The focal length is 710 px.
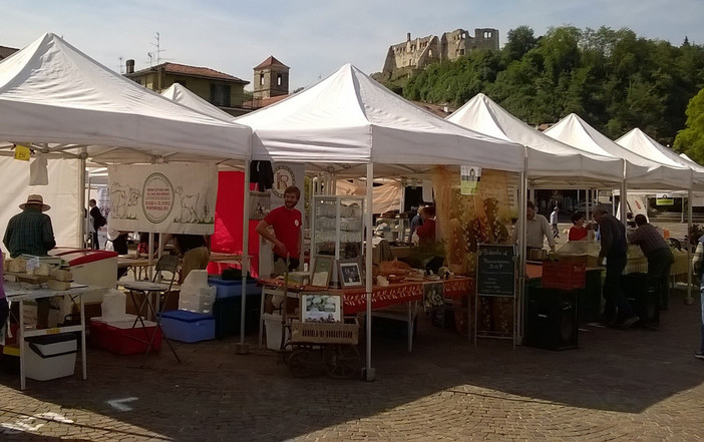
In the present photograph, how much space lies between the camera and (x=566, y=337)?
25.9 feet

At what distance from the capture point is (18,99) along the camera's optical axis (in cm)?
510

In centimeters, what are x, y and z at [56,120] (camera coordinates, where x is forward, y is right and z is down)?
(522, -218, -74)

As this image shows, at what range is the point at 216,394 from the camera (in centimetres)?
561

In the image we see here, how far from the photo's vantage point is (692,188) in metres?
12.1

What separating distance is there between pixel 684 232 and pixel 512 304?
26.1 meters

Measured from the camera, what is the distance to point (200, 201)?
8.14 metres

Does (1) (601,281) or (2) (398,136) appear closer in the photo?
(2) (398,136)

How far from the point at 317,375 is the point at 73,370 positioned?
6.85 feet

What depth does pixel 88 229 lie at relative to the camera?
14.6 m

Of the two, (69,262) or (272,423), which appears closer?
(272,423)

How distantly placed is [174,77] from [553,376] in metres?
59.0

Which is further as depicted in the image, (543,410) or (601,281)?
(601,281)

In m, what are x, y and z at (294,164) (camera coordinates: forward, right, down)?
(9.49, -0.78, -0.76)

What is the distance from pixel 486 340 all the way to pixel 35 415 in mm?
5010

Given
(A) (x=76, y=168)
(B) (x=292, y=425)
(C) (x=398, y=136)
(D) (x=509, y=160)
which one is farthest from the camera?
(A) (x=76, y=168)

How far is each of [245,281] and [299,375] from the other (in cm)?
133

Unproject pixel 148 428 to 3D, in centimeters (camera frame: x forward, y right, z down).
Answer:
(477, -137, 140)

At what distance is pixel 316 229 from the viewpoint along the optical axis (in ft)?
22.0

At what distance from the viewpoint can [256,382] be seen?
6008mm

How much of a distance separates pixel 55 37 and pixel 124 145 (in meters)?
1.69

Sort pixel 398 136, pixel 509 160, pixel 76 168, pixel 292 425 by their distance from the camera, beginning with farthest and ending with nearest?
pixel 76 168 > pixel 509 160 > pixel 398 136 > pixel 292 425

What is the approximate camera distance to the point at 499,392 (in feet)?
19.8
